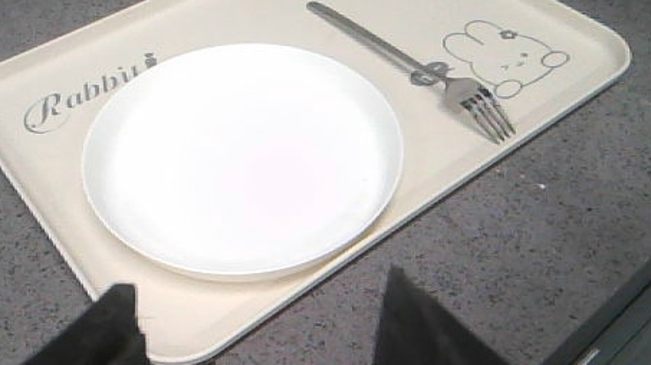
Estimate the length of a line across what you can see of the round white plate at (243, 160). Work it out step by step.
True span: about 17.9 cm
Edges: (84, 162), (401, 162)
Span in the image = 401 - 84 = 317 px
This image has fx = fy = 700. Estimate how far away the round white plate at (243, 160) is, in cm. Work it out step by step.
Depth = focal length * true span / span in the image = 700 * 17.9 / 317 = 39.5 cm
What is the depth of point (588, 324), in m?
0.34
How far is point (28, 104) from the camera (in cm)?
46.0
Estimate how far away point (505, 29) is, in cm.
49.1
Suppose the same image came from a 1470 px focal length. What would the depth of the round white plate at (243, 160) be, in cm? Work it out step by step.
Depth = focal length * true span / span in the image = 1470 * 17.9 / 317 = 83.0 cm
